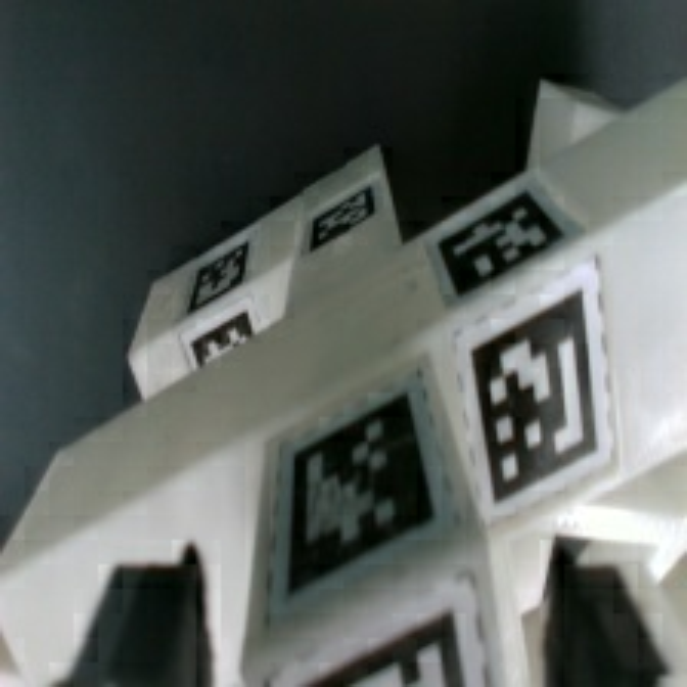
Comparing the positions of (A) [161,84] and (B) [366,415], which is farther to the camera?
(A) [161,84]

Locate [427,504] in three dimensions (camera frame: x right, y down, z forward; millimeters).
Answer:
(10, 12, 62)

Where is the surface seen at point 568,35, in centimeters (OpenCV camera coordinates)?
(7.4, -5.8, 16.4)

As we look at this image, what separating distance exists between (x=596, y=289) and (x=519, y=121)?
94 mm

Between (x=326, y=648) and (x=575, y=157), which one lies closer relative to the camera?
(x=326, y=648)

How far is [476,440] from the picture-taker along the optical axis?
0.09m

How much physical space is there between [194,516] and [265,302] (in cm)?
6.3

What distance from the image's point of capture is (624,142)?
9.9 centimetres

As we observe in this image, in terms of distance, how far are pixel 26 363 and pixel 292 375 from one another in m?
0.15

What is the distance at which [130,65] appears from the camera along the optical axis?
0.538 feet

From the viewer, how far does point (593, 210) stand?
8.9 centimetres

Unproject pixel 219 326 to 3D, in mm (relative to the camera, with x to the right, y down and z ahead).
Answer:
(-39, -2, 146)

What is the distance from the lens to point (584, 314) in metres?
0.09

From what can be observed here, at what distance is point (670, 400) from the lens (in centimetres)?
9.1

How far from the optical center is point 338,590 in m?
0.06

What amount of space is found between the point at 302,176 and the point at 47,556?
0.11m

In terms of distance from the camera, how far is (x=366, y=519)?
0.211 ft

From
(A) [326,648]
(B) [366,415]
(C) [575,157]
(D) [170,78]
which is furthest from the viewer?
(D) [170,78]

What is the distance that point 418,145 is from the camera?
171 mm

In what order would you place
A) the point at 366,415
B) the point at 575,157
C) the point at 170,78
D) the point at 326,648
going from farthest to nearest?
the point at 170,78 > the point at 575,157 > the point at 366,415 > the point at 326,648

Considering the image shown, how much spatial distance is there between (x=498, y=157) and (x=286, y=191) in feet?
0.25

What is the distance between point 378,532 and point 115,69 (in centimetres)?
14.7

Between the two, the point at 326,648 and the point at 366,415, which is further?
the point at 366,415
